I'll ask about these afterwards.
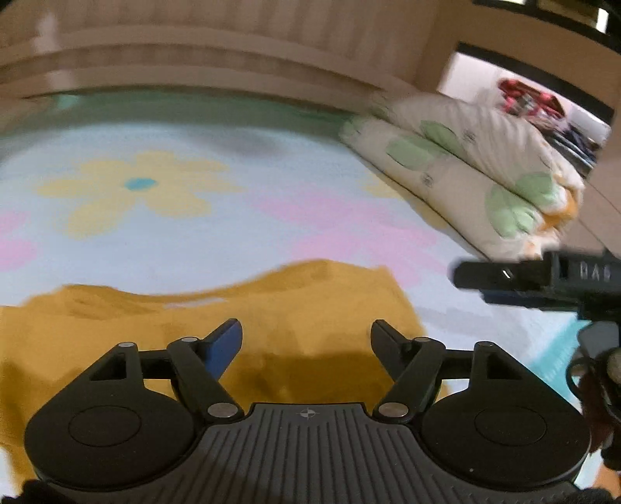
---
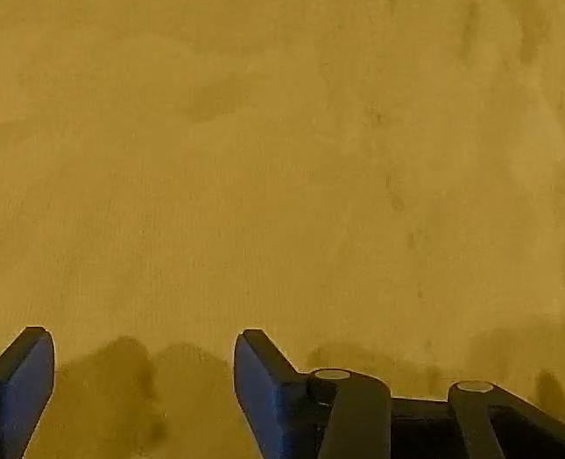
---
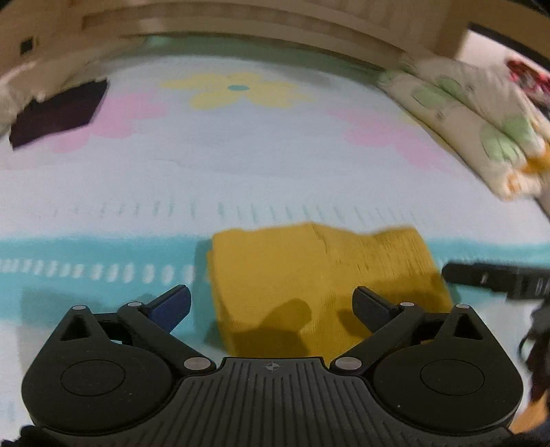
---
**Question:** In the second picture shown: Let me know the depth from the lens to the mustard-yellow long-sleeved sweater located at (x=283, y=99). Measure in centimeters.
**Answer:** 23.9

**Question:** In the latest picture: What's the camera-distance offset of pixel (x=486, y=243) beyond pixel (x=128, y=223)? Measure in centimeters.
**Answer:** 10.2

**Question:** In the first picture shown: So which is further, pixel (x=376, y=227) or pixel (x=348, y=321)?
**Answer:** pixel (x=376, y=227)

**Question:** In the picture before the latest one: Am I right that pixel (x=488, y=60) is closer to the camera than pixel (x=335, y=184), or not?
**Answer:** no

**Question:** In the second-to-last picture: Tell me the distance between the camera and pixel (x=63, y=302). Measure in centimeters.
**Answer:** 18.4

